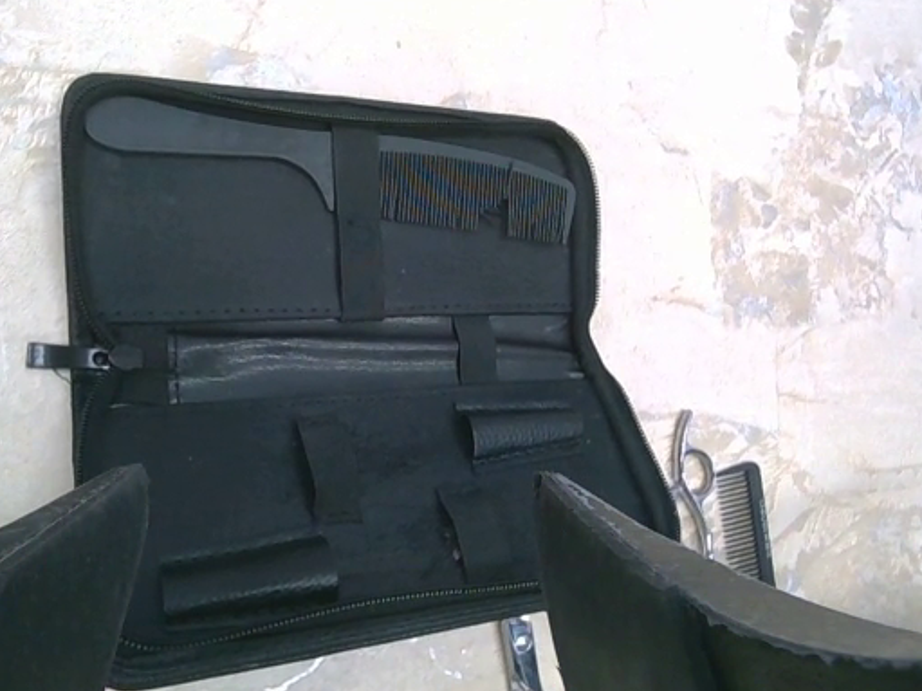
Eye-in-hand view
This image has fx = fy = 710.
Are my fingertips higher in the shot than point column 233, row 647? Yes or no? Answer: Yes.
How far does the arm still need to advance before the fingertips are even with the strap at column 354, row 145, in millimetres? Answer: 173 mm.
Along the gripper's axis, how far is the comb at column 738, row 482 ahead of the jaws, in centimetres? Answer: 11.4 cm.
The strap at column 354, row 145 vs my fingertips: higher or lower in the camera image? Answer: Higher.
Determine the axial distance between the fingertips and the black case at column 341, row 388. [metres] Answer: 0.096 m.
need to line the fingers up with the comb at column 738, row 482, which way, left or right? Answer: Right.
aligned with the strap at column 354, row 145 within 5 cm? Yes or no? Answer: Yes.
